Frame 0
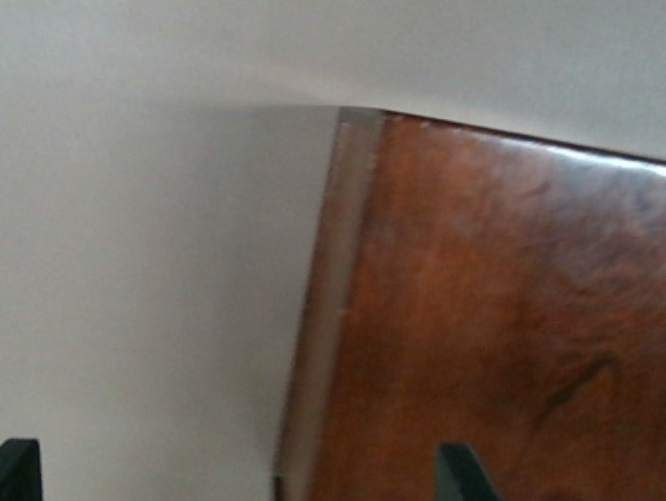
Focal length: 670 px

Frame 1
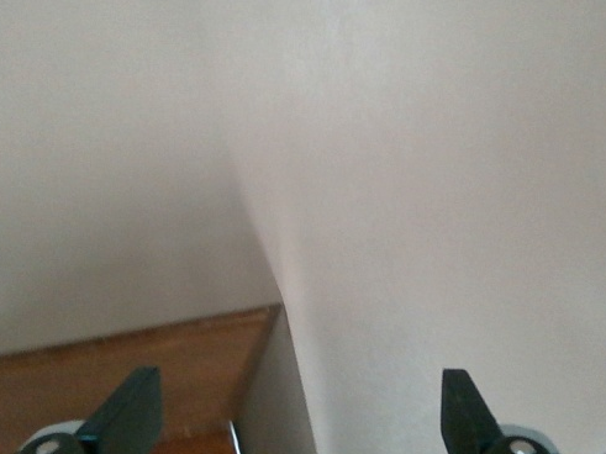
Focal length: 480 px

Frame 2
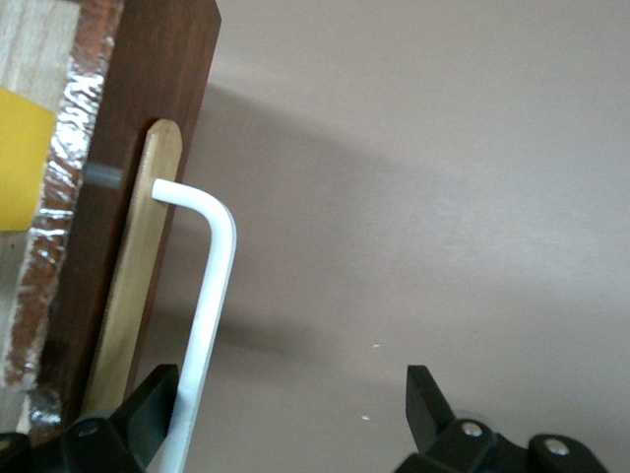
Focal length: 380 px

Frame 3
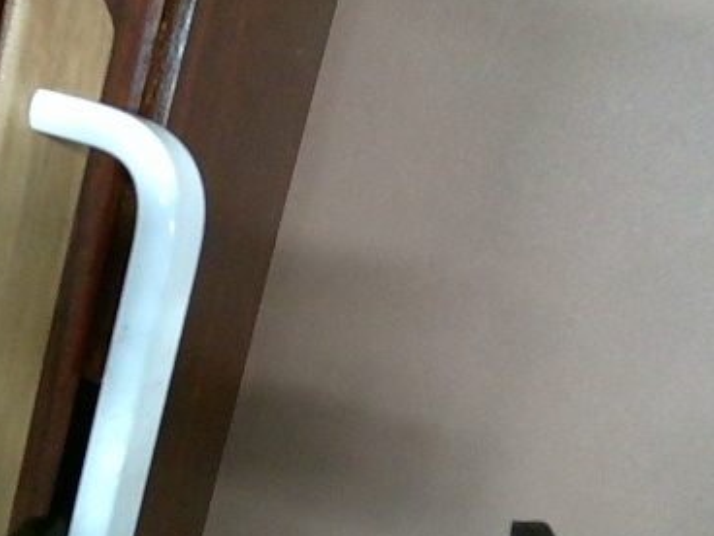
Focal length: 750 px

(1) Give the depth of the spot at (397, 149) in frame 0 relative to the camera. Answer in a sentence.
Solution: The distance from the camera to the spot at (397, 149) in frame 0 is 364 mm.
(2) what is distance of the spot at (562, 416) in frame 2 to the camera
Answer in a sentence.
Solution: The spot at (562, 416) in frame 2 sits 288 mm from the camera.
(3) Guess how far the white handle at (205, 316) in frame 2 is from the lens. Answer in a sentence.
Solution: The picture puts the white handle at (205, 316) in frame 2 at a depth of 133 mm.
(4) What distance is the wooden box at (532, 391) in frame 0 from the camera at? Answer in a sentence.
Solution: The distance between the lens and the wooden box at (532, 391) in frame 0 is 400 mm.
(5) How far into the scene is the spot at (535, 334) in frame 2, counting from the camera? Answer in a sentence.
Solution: The z-distance from the camera to the spot at (535, 334) in frame 2 is 287 mm.
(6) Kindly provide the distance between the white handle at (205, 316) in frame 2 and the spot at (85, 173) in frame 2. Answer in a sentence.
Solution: Going straight from the white handle at (205, 316) in frame 2 to the spot at (85, 173) in frame 2 covers 59 mm.
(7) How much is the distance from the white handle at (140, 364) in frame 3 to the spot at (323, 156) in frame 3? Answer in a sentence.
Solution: The vector from the white handle at (140, 364) in frame 3 to the spot at (323, 156) in frame 3 has a length of 164 mm.
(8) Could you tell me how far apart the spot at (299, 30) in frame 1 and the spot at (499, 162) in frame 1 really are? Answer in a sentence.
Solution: The Euclidean distance from the spot at (299, 30) in frame 1 to the spot at (499, 162) in frame 1 measures 219 mm.
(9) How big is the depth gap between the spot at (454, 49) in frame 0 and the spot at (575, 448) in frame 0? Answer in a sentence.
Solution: Behind the spot at (575, 448) in frame 0, at a greater camera distance, sits the spot at (454, 49) in frame 0, by 151 mm.
